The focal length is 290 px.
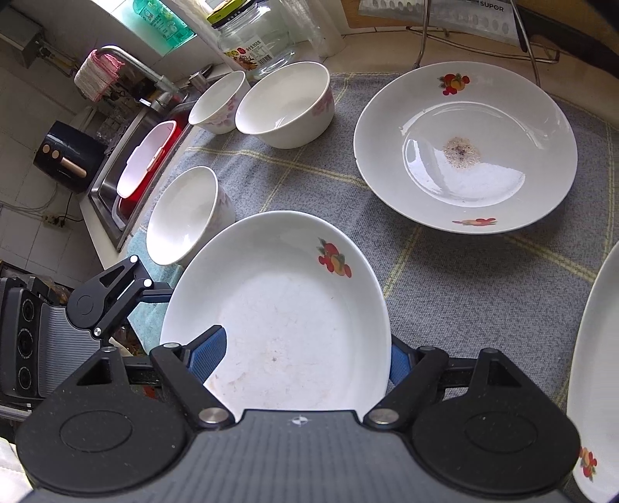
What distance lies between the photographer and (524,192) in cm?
15.3

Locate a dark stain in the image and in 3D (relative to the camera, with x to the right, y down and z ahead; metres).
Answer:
(464, 147), at (0.126, -0.095, 0.193)

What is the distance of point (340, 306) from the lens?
0.147 m

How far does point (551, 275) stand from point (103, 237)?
77.0cm

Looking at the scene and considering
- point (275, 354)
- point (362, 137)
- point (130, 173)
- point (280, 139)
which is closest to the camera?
point (275, 354)

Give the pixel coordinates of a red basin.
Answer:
(147, 155)

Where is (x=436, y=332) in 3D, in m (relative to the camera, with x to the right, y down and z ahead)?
(0.083, 0.043, 0.168)

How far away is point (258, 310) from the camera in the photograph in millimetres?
174

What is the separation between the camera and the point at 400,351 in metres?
0.106

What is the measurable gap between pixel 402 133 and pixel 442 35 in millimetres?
196

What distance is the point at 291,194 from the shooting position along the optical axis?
0.269 m

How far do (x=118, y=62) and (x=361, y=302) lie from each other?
0.794 meters

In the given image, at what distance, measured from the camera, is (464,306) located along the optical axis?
164 millimetres

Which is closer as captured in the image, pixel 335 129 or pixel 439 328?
pixel 439 328

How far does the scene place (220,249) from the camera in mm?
180

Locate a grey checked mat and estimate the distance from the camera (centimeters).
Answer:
(445,279), 17.7 centimeters

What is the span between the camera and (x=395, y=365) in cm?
10.6

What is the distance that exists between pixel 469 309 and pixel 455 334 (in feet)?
0.060

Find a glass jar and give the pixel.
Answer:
(255, 39)

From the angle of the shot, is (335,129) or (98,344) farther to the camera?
(335,129)

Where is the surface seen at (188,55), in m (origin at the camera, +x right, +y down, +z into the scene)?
(-0.309, -0.551, 0.563)
